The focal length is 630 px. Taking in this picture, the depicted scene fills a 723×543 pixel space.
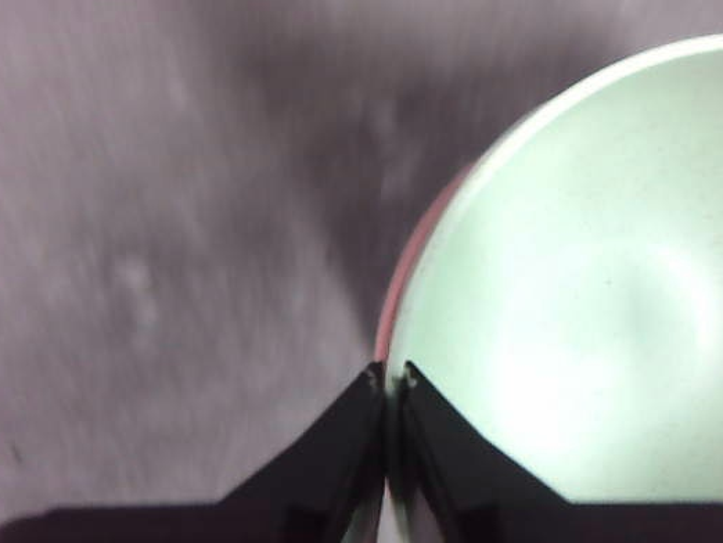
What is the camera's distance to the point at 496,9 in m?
0.296

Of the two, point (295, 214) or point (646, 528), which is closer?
point (646, 528)

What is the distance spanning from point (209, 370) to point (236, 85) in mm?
130

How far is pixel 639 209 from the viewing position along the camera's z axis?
170 mm

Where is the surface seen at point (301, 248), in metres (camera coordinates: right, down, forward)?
(-0.027, -0.010, 0.281)

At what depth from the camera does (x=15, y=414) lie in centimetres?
27.4

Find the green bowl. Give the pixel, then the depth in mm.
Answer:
[629,309], 180 mm

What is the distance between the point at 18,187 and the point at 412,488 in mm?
253

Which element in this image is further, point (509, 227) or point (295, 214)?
point (295, 214)

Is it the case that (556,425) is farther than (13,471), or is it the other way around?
(13,471)

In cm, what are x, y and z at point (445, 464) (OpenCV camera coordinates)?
(1.2, 2.7, 8.8)

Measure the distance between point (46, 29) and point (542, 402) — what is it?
275mm

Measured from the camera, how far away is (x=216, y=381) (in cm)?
27.1

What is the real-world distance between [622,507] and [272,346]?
22.5 centimetres

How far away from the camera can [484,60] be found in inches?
11.53

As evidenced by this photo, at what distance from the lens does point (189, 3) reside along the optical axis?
298 millimetres

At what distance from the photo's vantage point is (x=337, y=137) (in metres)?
0.289

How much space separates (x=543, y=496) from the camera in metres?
0.079
